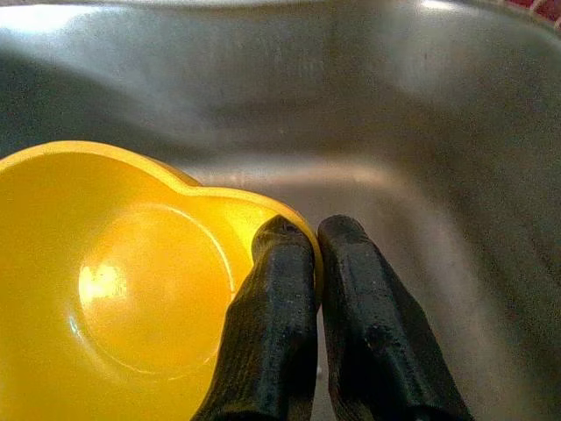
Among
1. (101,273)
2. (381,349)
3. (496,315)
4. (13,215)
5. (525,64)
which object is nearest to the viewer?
(381,349)

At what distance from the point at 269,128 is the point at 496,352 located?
0.204m

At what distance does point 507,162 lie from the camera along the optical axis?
0.642ft

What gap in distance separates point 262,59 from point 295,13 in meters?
0.034

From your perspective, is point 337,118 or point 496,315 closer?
point 496,315

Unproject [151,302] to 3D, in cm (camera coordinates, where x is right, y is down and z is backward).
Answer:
(-4.9, 3.6, -13.3)

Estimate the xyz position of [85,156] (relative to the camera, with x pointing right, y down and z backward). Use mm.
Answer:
(-52, -13, -93)

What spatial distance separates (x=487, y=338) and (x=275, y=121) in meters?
0.195

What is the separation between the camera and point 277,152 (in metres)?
0.285

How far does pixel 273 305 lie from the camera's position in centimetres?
6.1

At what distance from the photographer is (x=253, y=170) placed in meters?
0.291

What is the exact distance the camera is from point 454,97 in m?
0.218

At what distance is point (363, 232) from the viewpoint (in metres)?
0.086

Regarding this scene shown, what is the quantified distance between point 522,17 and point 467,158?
79 mm

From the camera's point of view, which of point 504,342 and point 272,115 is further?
point 272,115

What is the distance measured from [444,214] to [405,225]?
0.092 feet

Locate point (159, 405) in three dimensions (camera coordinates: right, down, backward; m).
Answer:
(-0.044, 0.073, -0.129)

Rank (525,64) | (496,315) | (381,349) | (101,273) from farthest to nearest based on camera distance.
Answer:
(496,315) → (525,64) → (101,273) → (381,349)

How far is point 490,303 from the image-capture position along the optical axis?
0.208 meters

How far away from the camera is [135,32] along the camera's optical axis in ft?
0.702

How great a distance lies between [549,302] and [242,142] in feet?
0.708

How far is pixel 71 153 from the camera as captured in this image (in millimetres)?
91
